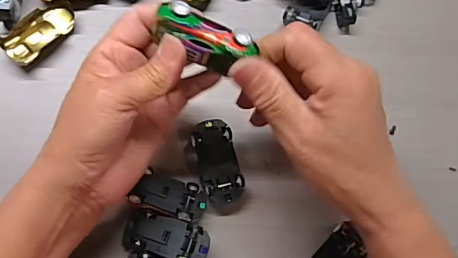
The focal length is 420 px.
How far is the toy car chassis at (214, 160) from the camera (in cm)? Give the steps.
Opposite edges: (206, 120), (228, 203)
True span: about 6.8 cm
Apparent span = sqrt((228 - 206)^2 + (203 - 120)^2) = 86 px
Depth = focal length * true span / apparent span = 420 * 6.8 / 86 = 33.2 cm
